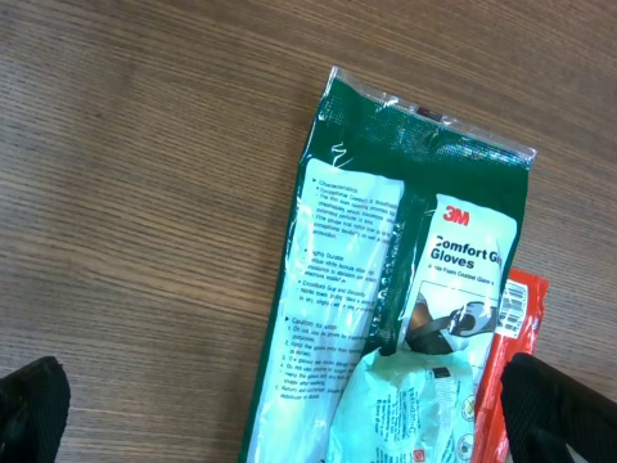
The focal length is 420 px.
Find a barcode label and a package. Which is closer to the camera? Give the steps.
Barcode label: pixel (514, 293), depth ≈ 23.9 cm
Package: pixel (411, 187), depth ≈ 21.3 cm
Depths: 21.3 < 23.9
Answer: package
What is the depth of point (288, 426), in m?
0.194
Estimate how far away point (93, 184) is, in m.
0.186
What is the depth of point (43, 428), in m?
0.080
